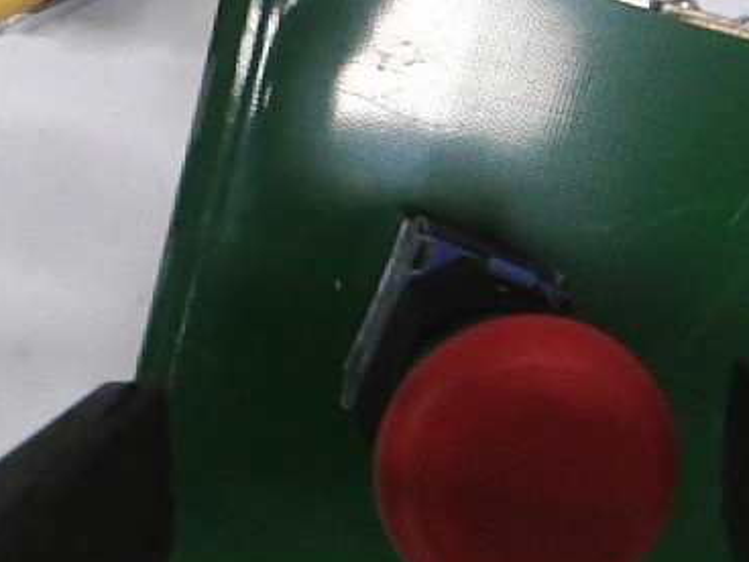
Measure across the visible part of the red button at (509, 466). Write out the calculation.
True size ≈ 4.0 cm
Edges: (375, 466), (676, 466)
Apparent size = 676 - 375 = 301 px
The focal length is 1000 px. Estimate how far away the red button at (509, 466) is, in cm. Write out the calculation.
Distance = focal length * true size / apparent size = 1000 * 4.0 / 301 = 13.3 cm
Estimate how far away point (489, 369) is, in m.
0.128
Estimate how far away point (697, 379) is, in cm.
20.6
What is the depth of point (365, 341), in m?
0.193
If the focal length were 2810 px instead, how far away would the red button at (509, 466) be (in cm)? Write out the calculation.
Distance = focal length * true size / apparent size = 2810 * 4.0 / 301 = 37.3 cm
